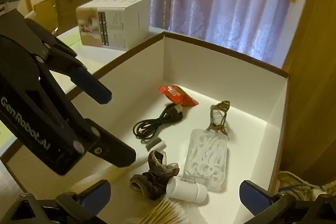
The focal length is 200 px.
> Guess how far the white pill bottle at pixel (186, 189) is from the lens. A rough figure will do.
Roughly 239 millimetres.
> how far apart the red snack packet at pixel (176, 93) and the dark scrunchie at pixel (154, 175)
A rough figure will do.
Somewhere around 159 millimetres.
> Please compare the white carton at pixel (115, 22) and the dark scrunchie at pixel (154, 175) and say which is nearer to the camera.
Should be the dark scrunchie.
